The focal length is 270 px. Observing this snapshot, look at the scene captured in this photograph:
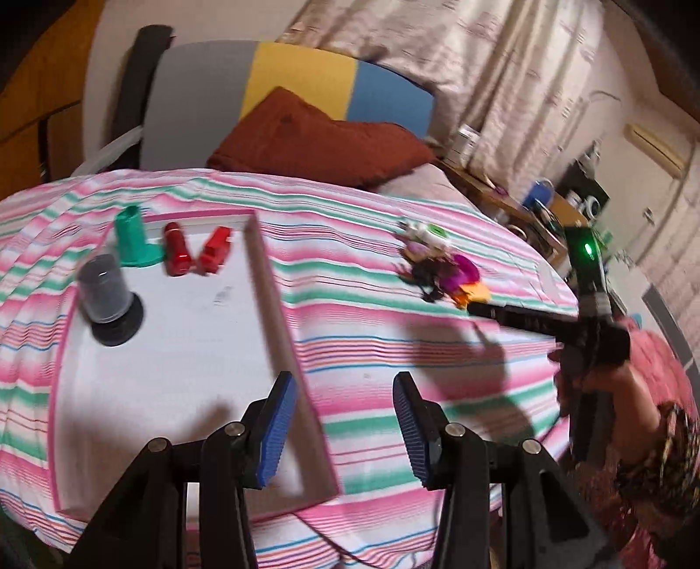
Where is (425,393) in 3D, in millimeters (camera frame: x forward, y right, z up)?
(227, 74, -79)

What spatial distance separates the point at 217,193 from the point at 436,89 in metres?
1.084

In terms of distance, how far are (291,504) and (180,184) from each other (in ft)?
1.455

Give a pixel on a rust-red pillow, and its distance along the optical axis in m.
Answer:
(320,140), 0.516 m

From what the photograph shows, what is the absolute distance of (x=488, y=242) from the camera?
592mm

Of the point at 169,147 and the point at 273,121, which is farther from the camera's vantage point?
the point at 169,147

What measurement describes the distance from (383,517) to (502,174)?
162.1cm

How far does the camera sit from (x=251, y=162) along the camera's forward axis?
49.3 cm

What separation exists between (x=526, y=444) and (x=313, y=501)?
0.417ft

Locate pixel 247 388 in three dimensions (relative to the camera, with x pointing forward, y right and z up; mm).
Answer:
(180, -70, -60)

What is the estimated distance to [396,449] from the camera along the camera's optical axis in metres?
0.182

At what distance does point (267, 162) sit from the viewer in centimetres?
50.2

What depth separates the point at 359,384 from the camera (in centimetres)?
21.4

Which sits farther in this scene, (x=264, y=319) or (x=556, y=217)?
(x=556, y=217)

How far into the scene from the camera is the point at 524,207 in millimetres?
1581

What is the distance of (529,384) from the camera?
28.2 cm

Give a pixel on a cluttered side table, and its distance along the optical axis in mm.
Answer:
(539, 207), 1506 mm

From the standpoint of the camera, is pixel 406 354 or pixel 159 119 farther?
pixel 159 119

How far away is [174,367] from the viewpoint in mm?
170
